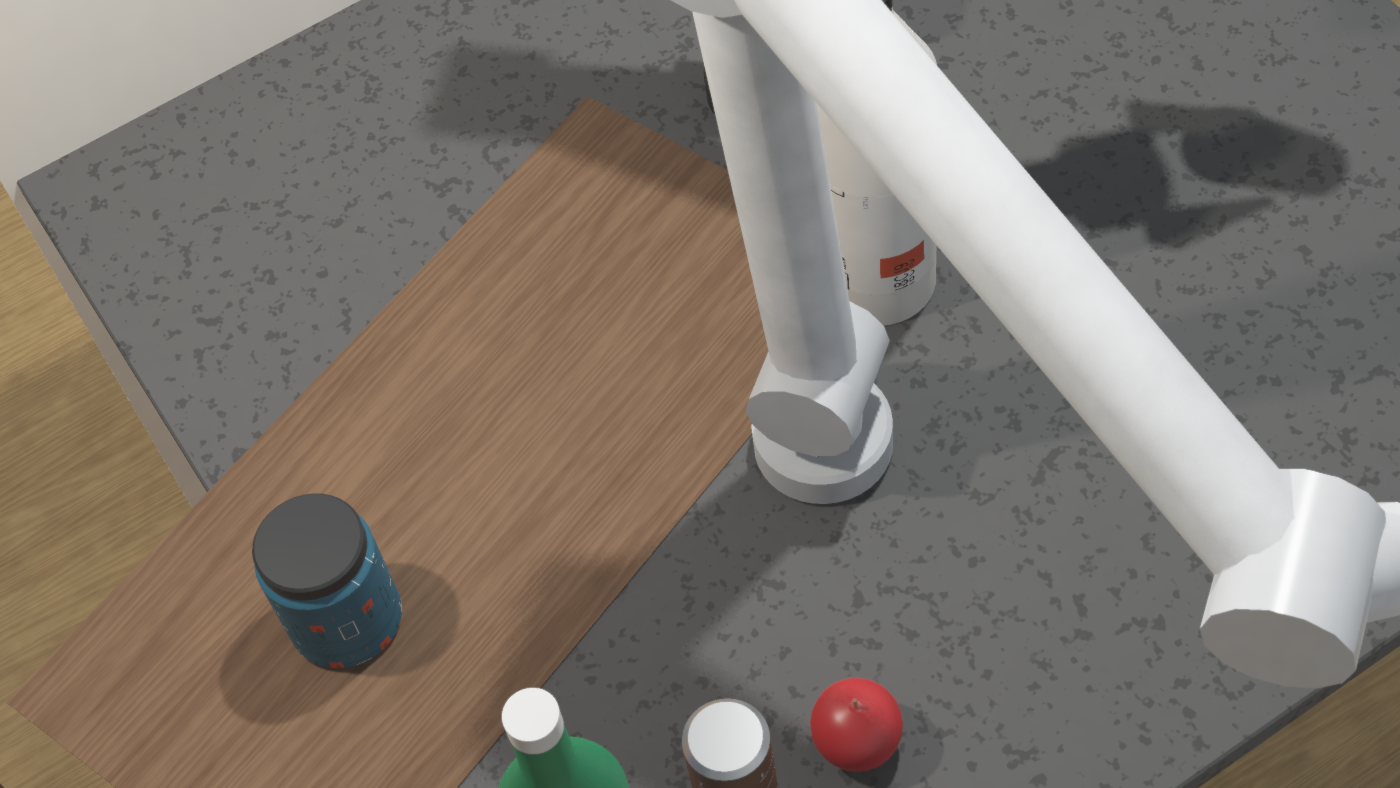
What depth would a depth sensor at the camera report for point (755, 780)? Close to 1.27 m.
what depth is the jar at (326, 580) at I'd say 1.37 m.
the depth at point (490, 493)? Around 1.52 m.
Can you tell if point (504, 739) is more than 3 m away from the camera? Return a boolean. False
Estimate the distance between the camera and point (1377, 634). Maybe 1.40 m.
